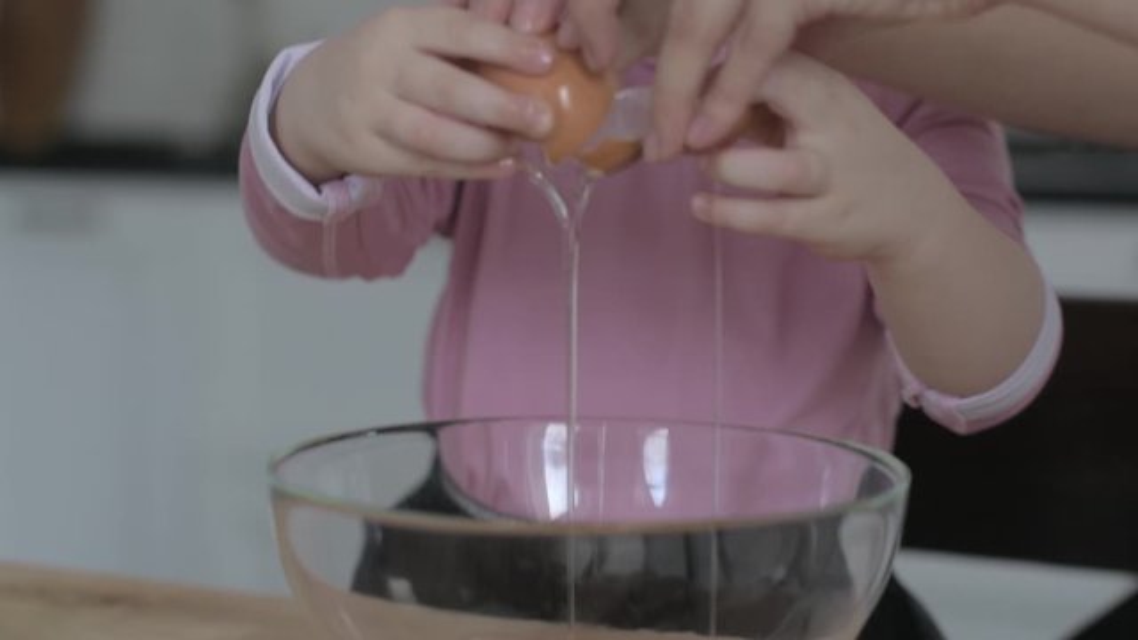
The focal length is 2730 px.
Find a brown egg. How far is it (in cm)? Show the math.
Location: (564, 100)
Edge pixels: (482, 66), (600, 125)
Size in the image = √((600 − 482)² + (125 − 66)²) = 132 px
Physical size ≈ 5.1 cm
Distance = focal length × physical size / size in the image = 2730 × 5.1 / 132 = 105.5 cm
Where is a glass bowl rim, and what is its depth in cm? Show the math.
Location: (577, 528)
Edge pixels: (272, 486), (907, 486)
Size in the image = 907 − 272 = 635 px
Physical size ≈ 21.2 cm
Distance = focal length × physical size / size in the image = 2730 × 21.2 / 635 = 91.1 cm
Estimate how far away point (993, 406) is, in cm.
127.9
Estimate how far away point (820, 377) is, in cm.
136.3
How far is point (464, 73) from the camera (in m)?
1.077
